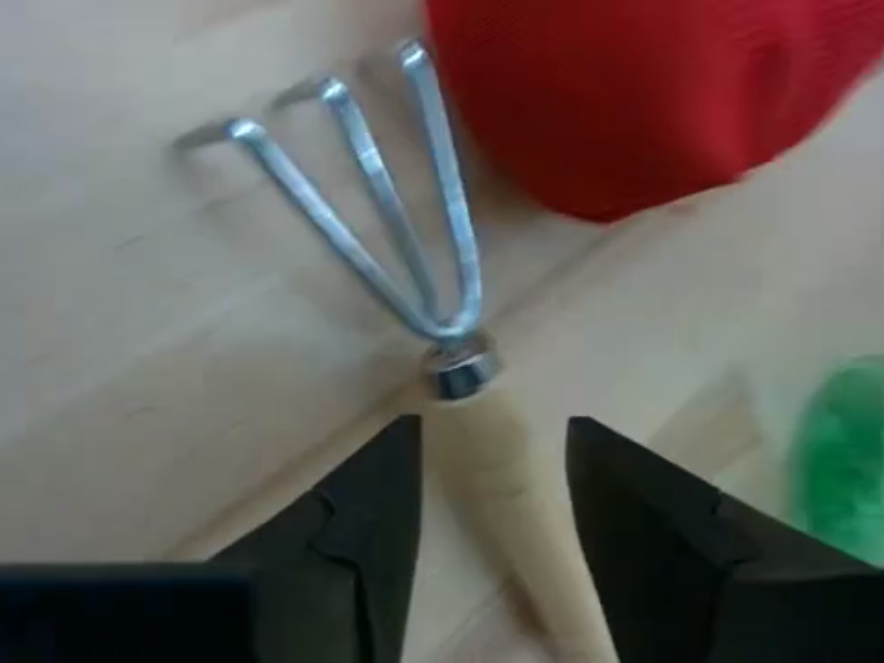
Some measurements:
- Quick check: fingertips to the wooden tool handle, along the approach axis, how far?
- 0.028 m
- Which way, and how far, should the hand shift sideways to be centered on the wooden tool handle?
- 0.003 m left
